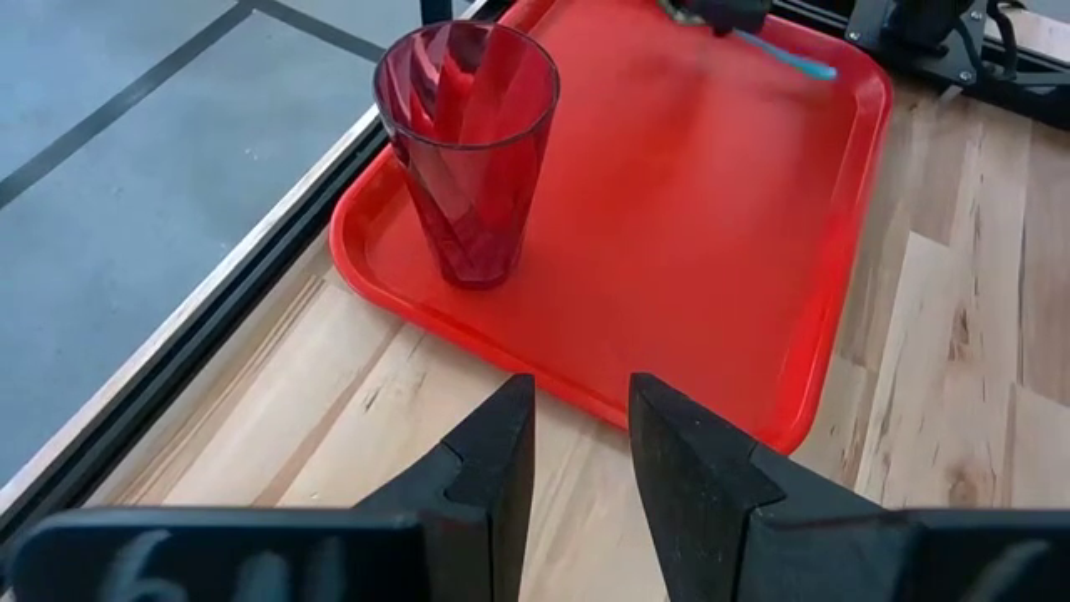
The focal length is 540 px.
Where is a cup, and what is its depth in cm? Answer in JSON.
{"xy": [465, 74], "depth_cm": 30.0}
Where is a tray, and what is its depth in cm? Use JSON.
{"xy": [677, 283], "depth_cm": 40.5}
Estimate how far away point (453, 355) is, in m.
0.365
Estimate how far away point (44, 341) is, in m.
1.195
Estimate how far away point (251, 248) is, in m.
0.372
